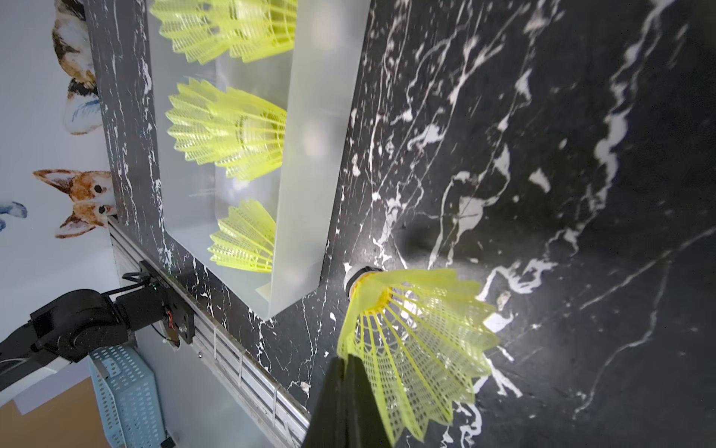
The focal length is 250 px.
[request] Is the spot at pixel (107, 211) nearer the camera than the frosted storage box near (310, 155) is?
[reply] no
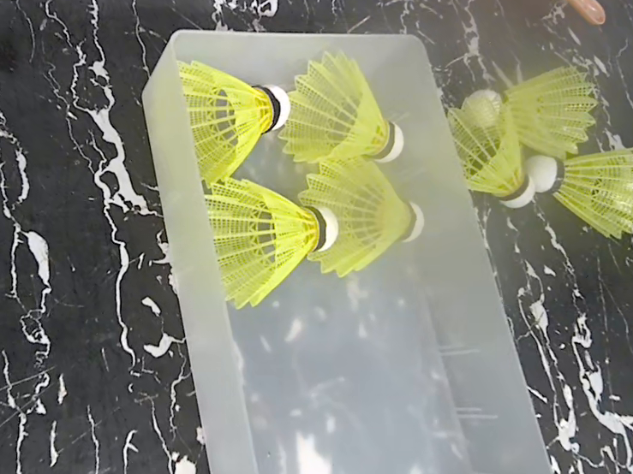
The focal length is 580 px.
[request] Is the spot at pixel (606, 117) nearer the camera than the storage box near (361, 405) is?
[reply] no
